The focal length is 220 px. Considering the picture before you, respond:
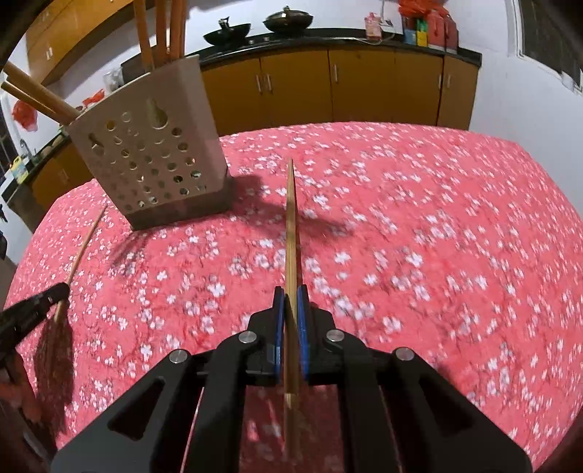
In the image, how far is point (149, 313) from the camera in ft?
0.472

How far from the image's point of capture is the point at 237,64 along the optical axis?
0.939m

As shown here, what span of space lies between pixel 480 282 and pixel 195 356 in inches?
7.48

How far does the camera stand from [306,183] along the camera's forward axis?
0.222 meters

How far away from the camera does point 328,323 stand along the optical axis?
0.294 feet

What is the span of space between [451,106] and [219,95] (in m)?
1.574

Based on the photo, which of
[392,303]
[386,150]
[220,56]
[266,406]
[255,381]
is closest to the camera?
[255,381]

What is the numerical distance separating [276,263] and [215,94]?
130.0 cm

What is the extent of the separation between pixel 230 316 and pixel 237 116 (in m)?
1.334

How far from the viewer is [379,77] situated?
3.357 ft

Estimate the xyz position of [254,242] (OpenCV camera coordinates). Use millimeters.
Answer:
(-30, 5, 179)

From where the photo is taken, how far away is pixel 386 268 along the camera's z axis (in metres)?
0.148

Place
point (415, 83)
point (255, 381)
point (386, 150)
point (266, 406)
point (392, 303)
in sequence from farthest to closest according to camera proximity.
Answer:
point (415, 83)
point (386, 150)
point (392, 303)
point (266, 406)
point (255, 381)

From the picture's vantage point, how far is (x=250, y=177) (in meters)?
0.240

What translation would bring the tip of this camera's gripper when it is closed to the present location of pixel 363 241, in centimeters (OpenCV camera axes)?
(5.4, -3.3, 3.7)

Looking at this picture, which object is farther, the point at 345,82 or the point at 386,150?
the point at 345,82

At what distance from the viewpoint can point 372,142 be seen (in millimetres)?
270

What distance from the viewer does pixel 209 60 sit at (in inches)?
35.23

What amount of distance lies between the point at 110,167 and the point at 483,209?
0.372 meters

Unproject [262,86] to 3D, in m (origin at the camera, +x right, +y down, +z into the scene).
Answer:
(-0.162, -0.850, 1.060)

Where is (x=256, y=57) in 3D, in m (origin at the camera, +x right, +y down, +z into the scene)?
(-0.186, -0.969, 0.920)

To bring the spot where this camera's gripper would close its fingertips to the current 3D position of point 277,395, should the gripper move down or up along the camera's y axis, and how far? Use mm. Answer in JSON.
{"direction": "down", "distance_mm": 53}

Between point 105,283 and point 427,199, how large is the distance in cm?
33.4

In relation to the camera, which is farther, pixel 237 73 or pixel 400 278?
pixel 237 73

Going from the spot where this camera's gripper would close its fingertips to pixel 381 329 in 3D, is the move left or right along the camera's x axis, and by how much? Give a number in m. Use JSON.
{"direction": "right", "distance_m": 0.054}

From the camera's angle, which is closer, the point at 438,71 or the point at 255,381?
the point at 255,381

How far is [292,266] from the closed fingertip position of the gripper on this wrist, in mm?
20
